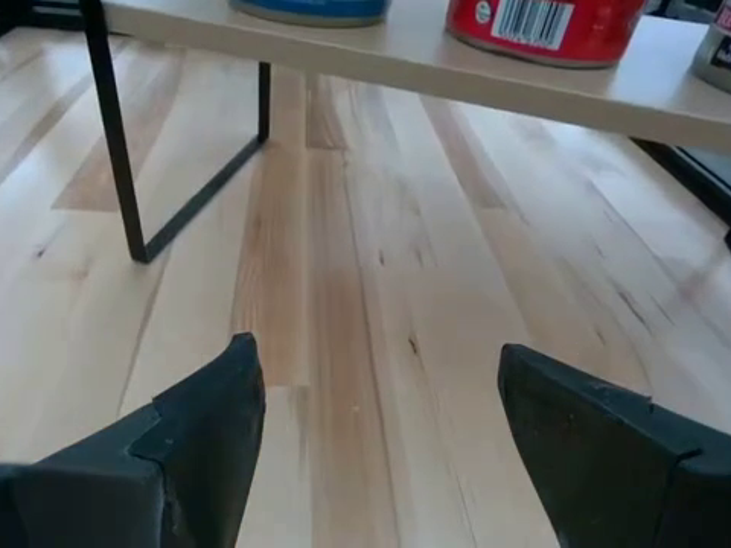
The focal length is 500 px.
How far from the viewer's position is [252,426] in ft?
0.304

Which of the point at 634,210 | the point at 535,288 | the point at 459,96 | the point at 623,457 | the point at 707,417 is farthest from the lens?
the point at 634,210

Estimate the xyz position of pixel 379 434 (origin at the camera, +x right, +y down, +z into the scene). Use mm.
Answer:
(6, 75, 231)

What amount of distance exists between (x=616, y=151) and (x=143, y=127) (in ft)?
1.583

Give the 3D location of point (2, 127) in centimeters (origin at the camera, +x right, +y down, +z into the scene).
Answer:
(-31.4, -12.7, 41.2)

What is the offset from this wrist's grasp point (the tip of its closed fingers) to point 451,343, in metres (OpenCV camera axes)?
(0.043, 0.020, 0.176)

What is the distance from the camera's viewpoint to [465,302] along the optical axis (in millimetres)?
316

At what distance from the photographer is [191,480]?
6.6 centimetres

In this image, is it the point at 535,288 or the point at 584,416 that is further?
the point at 535,288

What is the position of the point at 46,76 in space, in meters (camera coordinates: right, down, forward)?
(-0.339, -0.209, 0.508)

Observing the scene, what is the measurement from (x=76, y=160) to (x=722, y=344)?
480mm

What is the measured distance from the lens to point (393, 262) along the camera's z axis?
337mm

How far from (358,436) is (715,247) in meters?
0.353

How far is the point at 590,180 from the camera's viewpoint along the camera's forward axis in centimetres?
47.8

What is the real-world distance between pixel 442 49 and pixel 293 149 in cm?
25.5

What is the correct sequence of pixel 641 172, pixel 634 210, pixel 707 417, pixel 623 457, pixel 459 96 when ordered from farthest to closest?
pixel 641 172 → pixel 634 210 → pixel 707 417 → pixel 459 96 → pixel 623 457

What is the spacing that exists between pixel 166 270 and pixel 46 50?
45.5 centimetres

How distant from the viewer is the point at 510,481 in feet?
0.730

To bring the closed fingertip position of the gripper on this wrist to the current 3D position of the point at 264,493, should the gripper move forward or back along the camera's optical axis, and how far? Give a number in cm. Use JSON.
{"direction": "forward", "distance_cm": 9.2}

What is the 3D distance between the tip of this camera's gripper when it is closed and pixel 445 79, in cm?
13.3

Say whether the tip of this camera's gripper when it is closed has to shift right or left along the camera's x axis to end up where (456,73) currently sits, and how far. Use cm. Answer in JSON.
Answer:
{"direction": "right", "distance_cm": 3.0}

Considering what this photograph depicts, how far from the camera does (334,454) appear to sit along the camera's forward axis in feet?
0.722

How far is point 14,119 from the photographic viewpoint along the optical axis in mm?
427

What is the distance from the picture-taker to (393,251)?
34.7 cm

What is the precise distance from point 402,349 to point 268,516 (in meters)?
0.115

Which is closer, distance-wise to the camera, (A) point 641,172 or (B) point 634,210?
(B) point 634,210

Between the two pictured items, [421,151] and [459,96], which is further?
[421,151]
